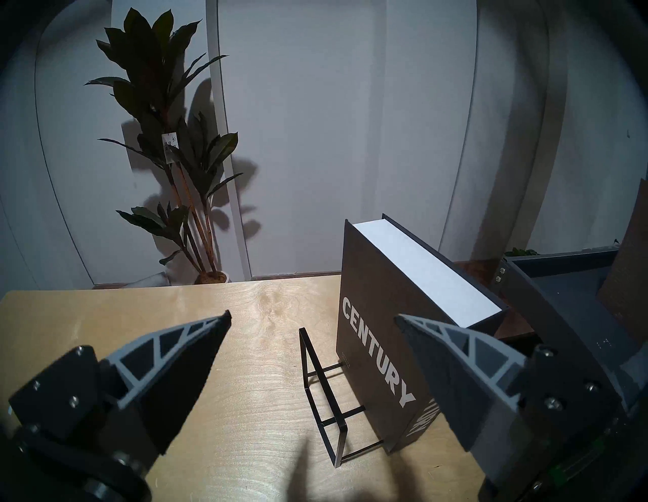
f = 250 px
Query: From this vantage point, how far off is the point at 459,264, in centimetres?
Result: It's roughly 189.7 centimetres from the lens.
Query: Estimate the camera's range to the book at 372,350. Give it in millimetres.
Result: Approximately 249 millimetres.
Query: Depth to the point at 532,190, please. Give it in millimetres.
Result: The point at 532,190 sits about 1568 millimetres away.
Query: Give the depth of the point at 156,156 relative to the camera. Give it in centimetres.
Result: It's 99.9 centimetres away.
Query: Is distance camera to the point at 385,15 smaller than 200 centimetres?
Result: yes
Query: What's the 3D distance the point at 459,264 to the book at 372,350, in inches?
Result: Approximately 77.5 inches.
